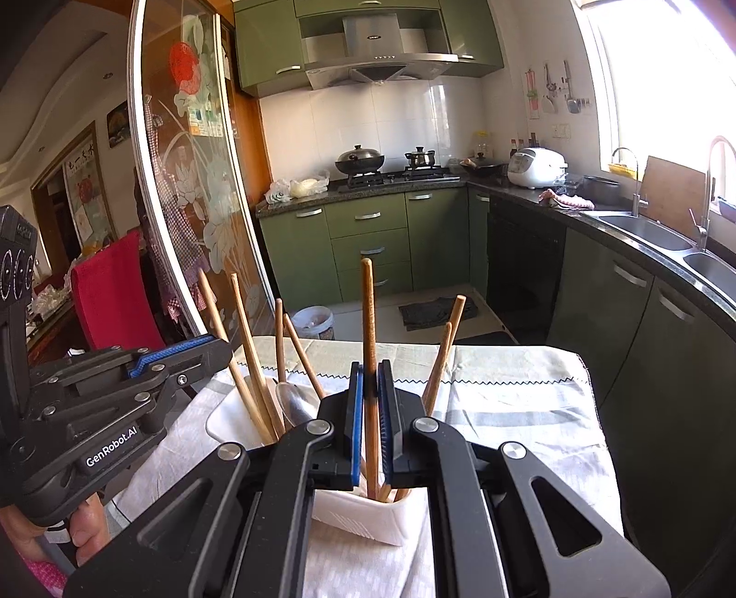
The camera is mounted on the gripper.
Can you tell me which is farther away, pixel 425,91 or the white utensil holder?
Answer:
Pixel 425,91
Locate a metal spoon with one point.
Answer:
294,405
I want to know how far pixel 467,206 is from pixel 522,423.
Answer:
Roughly 1547 mm
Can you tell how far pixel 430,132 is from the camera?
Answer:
Roughly 1811 mm
